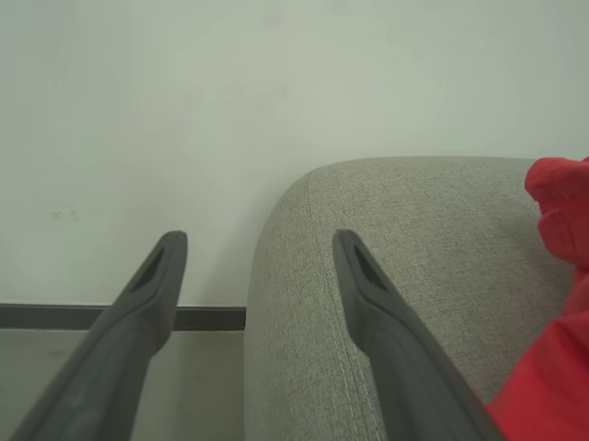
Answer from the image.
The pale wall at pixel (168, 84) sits 348 millimetres from the camera.
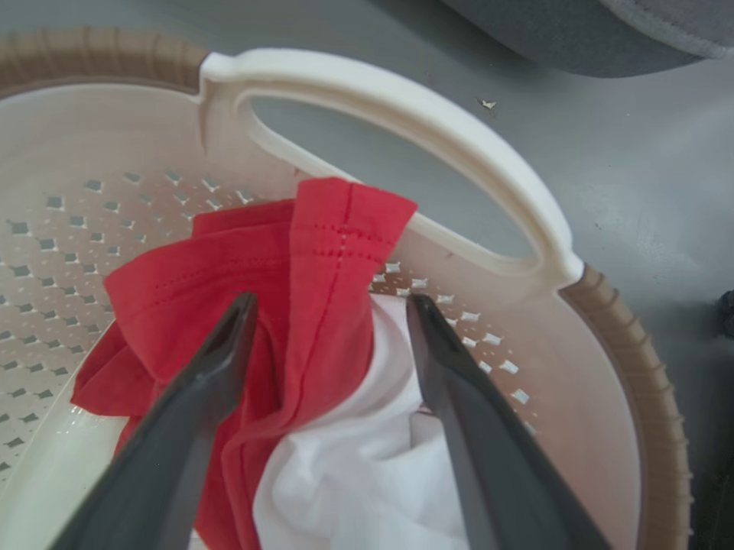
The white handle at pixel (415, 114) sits 98 millimetres from the camera.
